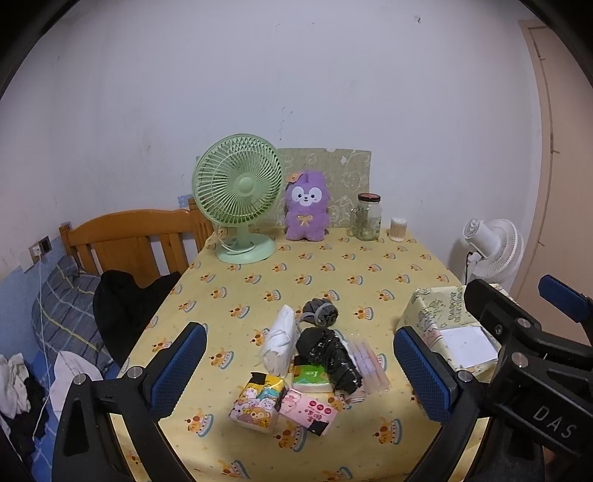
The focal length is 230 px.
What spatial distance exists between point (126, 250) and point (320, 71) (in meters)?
1.013

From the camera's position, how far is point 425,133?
639mm

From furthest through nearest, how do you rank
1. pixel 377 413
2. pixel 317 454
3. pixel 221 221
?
1. pixel 221 221
2. pixel 377 413
3. pixel 317 454

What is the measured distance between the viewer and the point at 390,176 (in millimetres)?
719

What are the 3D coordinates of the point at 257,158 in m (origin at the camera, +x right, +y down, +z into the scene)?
(-0.091, -0.219, 0.455)

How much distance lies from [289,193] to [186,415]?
0.631 meters

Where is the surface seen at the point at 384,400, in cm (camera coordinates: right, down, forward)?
(11.2, 18.5, 24.3)

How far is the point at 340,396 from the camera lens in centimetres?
25.7

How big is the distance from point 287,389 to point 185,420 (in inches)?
5.73

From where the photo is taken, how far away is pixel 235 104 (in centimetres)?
59.2

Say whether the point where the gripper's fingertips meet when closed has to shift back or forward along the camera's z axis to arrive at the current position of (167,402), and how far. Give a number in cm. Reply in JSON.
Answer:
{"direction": "back", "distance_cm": 6.7}

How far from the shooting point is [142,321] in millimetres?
689

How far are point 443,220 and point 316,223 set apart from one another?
1.819 ft

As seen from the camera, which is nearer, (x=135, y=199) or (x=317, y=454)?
(x=317, y=454)

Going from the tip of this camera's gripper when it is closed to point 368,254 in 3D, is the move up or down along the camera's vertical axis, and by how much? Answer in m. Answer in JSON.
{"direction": "up", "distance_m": 0.047}

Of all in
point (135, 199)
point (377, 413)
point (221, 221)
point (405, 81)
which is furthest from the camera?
point (135, 199)

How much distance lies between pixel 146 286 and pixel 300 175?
817mm

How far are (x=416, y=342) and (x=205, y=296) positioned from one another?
44.5 centimetres

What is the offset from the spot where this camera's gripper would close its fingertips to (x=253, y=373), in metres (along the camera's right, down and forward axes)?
(-0.058, 0.111, 0.133)

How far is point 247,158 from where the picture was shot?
0.445m

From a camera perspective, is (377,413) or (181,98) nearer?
(377,413)

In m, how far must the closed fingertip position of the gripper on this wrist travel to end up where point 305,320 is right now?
0.270

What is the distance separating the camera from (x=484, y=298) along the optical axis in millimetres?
84

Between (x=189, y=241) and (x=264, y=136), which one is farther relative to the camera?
(x=189, y=241)

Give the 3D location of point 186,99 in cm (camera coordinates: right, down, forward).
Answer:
(-38.2, -54.2, 56.3)

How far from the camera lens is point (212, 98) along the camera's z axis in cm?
57.4

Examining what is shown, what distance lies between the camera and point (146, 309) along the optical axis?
29.11 inches
